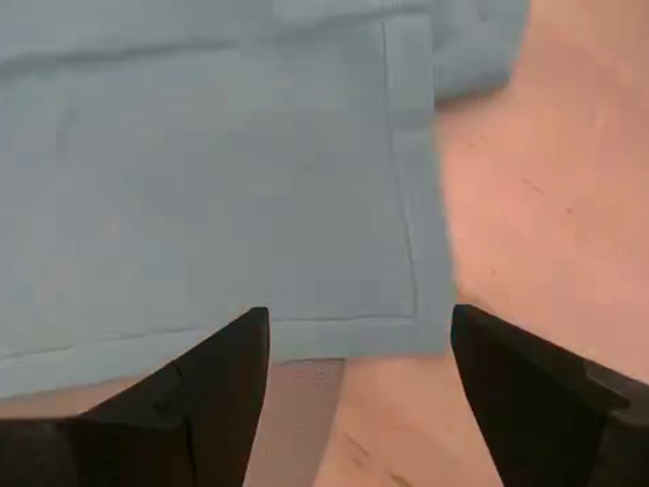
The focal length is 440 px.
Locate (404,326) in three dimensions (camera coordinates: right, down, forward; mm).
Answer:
(28, 29, 154)

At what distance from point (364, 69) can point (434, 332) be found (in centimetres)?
9.6

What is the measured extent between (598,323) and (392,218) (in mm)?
79

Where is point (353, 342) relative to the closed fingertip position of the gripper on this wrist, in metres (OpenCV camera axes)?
(0.001, 0.016, 0.045)

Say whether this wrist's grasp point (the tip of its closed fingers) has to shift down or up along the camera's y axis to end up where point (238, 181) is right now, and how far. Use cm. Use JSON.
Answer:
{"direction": "up", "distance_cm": 4.1}

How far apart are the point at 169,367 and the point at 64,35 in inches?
5.98

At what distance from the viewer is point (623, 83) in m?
0.152

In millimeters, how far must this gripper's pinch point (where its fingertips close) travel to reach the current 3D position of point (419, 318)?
51

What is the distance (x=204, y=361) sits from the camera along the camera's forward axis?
73 millimetres

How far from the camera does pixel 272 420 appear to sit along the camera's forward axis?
0.510 ft

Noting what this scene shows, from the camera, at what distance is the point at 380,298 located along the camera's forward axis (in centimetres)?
15.4

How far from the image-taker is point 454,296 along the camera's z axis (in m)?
0.154

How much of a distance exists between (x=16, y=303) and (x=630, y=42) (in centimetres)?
24.0

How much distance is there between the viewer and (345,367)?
15.5 cm

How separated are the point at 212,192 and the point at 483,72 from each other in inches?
4.13

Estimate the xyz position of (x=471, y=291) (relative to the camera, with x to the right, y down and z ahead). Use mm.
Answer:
(51, 17, 153)

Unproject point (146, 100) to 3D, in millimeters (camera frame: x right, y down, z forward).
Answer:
(-65, -52, 159)

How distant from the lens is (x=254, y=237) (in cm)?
15.7

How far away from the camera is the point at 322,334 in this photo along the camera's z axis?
0.155m

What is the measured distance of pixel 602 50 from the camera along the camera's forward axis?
153 mm

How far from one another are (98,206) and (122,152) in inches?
0.86

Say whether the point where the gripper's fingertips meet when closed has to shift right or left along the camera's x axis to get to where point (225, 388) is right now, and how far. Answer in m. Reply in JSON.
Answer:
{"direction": "left", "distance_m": 0.025}
